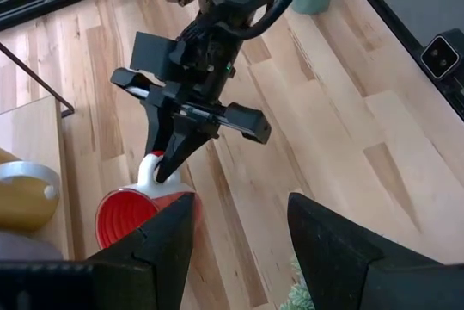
Tell me the sideways distance I'd have to cover to line up with the red mug @ (131,205). Tell me briefly.
Answer: 4.0 inches to the left.
Is the white handle @ (15,169) less than 20 inches from where the fingers end?
Answer: yes
Along the approach direction, how far must the gripper still advance to reach the red mug @ (131,205)? Answer in a sentence.
Answer: The red mug @ (131,205) is 6.1 inches ahead.
